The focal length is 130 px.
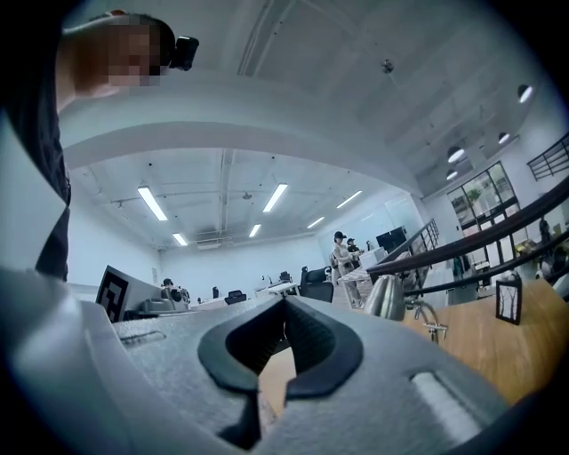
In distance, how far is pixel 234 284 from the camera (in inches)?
197.11

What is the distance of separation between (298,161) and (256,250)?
404.8 centimetres

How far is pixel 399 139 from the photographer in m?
2.875

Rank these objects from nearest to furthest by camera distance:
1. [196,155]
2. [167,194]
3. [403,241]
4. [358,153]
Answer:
[358,153], [196,155], [167,194], [403,241]

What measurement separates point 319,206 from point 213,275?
5326 millimetres

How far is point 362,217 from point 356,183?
1407mm

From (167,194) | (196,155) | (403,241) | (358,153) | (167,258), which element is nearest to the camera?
(358,153)

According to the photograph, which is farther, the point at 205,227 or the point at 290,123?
the point at 205,227

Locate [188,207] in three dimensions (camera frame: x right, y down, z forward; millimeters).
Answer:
(-2728, -553, 3216)

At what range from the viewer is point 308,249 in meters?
6.393

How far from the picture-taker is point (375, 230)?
4.551 meters

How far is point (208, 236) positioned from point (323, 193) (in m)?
4.864

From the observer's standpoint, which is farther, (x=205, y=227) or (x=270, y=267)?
(x=270, y=267)

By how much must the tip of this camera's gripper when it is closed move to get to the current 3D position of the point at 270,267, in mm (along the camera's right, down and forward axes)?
(-681, 1719, 5586)

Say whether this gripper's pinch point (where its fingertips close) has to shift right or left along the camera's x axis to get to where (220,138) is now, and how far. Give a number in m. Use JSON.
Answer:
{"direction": "left", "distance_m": 0.460}

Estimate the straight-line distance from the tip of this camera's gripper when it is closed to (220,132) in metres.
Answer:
1.043

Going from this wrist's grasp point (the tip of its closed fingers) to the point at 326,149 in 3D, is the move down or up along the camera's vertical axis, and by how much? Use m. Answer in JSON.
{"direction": "up", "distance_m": 0.815}

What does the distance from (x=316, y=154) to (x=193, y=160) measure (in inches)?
88.49

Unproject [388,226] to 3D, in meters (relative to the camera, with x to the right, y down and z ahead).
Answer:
(3.680, -0.045, 4.143)

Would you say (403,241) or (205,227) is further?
(205,227)

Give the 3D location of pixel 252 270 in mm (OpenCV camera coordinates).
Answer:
(-1418, 1829, 5434)

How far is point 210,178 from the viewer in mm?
2584

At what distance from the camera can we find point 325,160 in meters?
1.329

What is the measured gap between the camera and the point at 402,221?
3.747m

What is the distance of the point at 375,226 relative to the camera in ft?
14.969

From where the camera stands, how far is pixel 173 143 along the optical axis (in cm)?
66.7

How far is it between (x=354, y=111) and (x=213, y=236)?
234.92 inches
